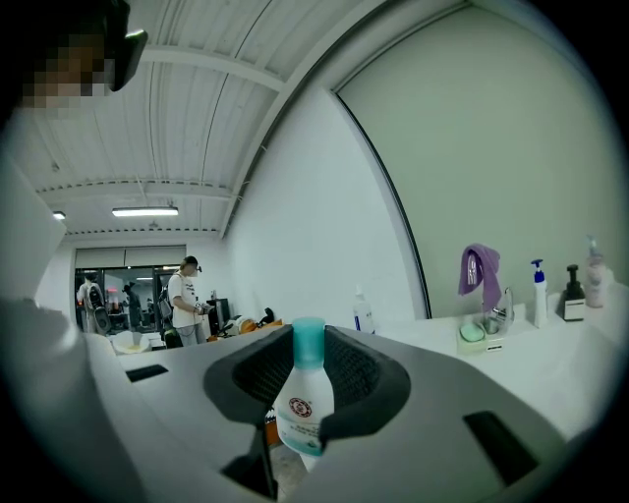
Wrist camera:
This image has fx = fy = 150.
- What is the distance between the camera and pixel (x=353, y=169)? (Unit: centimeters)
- 69.3 cm or so.
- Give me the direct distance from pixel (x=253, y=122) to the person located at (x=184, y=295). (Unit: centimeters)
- Estimated: 209.8 cm.
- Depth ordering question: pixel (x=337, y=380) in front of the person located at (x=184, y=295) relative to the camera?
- yes
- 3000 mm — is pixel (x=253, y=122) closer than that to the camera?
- yes
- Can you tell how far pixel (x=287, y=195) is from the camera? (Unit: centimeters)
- Around 119.6 cm.
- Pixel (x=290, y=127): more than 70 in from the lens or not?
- no
